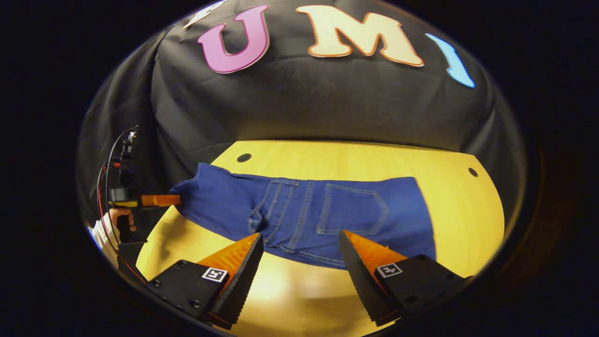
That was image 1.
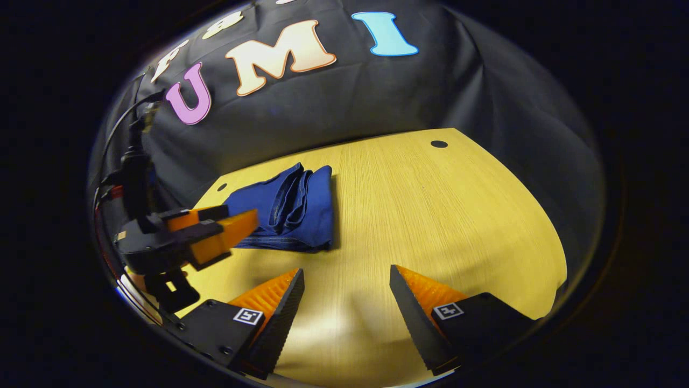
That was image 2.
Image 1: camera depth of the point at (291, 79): 392 mm.
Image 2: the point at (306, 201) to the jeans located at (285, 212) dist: 49 mm.
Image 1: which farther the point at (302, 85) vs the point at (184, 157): The point at (184, 157).
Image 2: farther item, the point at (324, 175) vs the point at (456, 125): The point at (456, 125).
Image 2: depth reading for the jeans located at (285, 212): 329 mm.
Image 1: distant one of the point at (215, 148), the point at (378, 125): The point at (215, 148).
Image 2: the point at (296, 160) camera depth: 629 mm.
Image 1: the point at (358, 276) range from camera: 84 mm.
